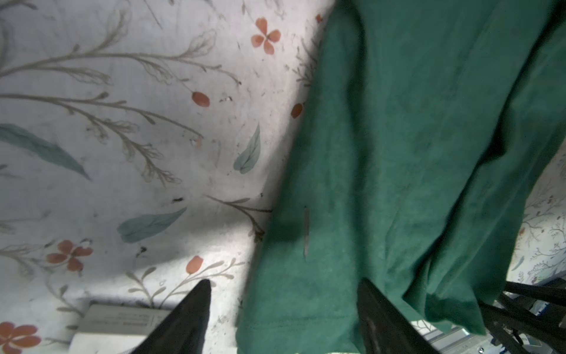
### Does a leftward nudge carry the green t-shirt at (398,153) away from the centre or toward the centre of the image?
Toward the centre.

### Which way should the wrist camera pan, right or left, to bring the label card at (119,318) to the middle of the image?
Left.

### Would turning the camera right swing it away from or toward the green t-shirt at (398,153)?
Toward.

